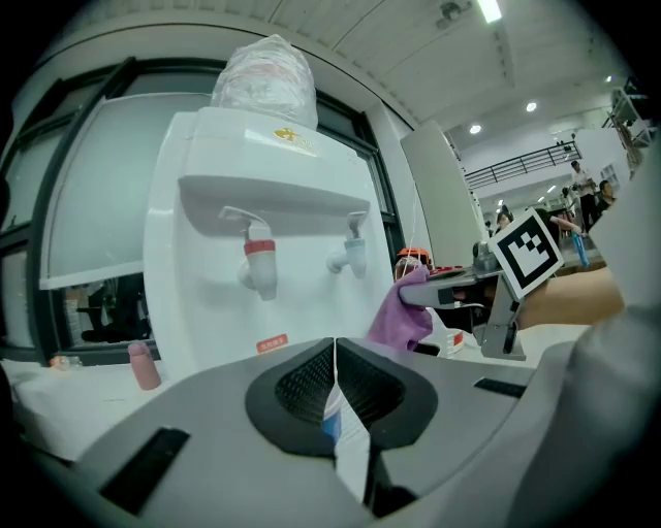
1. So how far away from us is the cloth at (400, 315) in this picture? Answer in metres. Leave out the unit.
0.207
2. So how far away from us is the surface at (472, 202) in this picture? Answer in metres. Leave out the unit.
0.927
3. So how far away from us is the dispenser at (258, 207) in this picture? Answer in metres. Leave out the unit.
0.159
